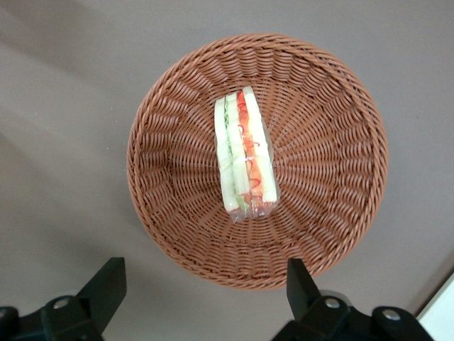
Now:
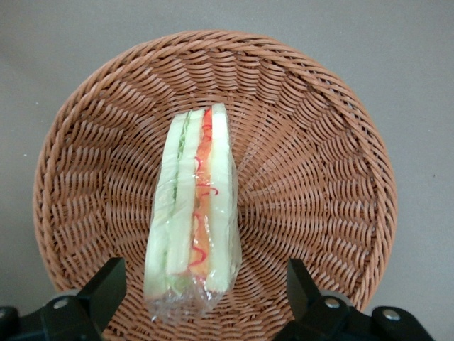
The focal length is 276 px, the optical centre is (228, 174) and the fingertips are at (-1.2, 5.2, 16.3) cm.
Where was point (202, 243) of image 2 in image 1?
[256, 175]
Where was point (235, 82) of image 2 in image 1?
[256, 69]
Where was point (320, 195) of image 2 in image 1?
[330, 144]
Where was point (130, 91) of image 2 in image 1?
[183, 88]
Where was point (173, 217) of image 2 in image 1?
[233, 163]
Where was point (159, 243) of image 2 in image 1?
[228, 180]
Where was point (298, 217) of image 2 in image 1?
[316, 162]
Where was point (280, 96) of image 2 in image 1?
[290, 74]
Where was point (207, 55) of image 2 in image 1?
[235, 53]
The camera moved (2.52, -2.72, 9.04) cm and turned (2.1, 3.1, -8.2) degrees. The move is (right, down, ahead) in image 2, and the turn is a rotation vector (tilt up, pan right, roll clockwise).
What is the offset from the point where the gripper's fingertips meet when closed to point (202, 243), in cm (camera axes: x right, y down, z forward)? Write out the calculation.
In image 1: (256, 175)
Lens distortion: small
With the camera's turn undone = (256, 175) rotated by (-2.1, -3.1, 8.2) degrees = (240, 188)
Disparity in y = 188 - 243 = -55 px
Pixels from centre = 188 - 174 = 14 px
Depth = (focal length · move down - pixels from centre · move ahead) / disparity = (276 · (-2.72) - 14 · 9.04) / (-55) = (-750.72 - 126.56) / (-55) = -877.28 / (-55) = 16.0 cm
Right of the camera = (x - centre x) · depth / focal length = (202 - 228) · 16.0 / 276 = -1.5 cm
Down from the camera = (y - centre y) · depth / focal length = (243 - 174) · 16.0 / 276 = 4.0 cm
From the fingertips = (right, down, depth) - fingertips = (-1.5, 4.0, 16.0) - (-1.2, 5.2, 16.3) = (-0.3, -1.2, -0.3) cm
Between the fingers? maybe
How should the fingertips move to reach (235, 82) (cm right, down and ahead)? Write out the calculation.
In image 1: (256, 69)
Lens distortion: small, but the shift is too small to rely on once the turn is undone
Depth ≈ 23.8 cm
Right of the camera = (x - centre x) · depth / focal length = (235 - 228) · 23.8 / 276 = 0.6 cm
Down from the camera = (y - centre y) · depth / focal length = (82 - 174) · 23.8 / 276 = -7.9 cm
From the fingertips = (right, down, depth) - fingertips = (0.6, -7.9, 23.8) - (-1.2, 5.2, 16.3) = (1.8, -13.1, 7.5) cm
Between the fingers? no
